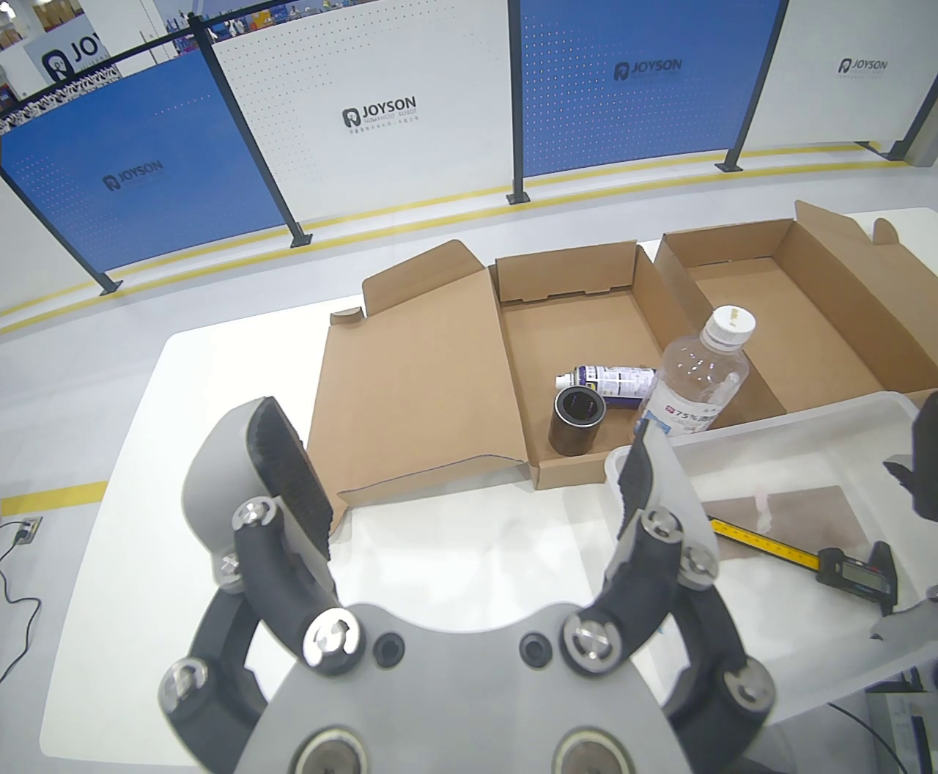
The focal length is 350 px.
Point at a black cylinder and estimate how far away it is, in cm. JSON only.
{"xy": [577, 410], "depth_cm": 37.3}
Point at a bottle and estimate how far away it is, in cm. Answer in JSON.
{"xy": [701, 371], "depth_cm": 27.7}
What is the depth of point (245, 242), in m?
2.379
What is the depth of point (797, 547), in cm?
31.8
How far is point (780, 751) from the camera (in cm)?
23.6
